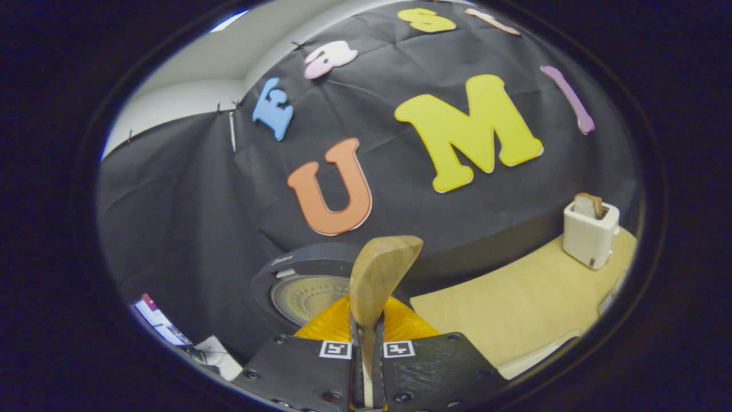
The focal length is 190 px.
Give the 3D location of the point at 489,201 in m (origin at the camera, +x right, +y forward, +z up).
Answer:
(0.355, 0.434, 0.068)

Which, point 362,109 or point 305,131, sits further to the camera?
point 305,131

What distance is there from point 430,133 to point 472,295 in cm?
54.7

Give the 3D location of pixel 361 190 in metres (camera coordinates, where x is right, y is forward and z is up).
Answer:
(-0.004, 0.579, 0.115)

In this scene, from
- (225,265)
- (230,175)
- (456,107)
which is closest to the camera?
(456,107)

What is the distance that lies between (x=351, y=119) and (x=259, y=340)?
1074 millimetres

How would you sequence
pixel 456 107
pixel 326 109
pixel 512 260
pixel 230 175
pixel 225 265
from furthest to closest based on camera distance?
1. pixel 230 175
2. pixel 225 265
3. pixel 326 109
4. pixel 512 260
5. pixel 456 107

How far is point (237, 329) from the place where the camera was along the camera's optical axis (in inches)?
21.50

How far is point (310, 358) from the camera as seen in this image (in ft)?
0.184

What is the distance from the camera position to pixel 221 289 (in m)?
0.569

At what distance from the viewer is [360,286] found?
0.323ft

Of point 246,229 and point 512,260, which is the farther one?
point 246,229

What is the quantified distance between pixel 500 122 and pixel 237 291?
1.149 metres

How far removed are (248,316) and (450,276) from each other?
82.6 cm

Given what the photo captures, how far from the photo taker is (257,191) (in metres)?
0.742

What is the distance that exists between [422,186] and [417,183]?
16 mm

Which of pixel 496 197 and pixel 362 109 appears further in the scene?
pixel 362 109

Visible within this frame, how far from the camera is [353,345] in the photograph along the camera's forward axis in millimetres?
71

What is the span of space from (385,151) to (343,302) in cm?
50.4

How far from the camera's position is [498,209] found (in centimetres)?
42.8

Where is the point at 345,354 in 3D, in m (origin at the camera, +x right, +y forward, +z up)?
(-0.007, 0.061, -0.064)

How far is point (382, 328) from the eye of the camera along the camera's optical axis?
0.288 feet

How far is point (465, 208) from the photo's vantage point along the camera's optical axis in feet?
1.541
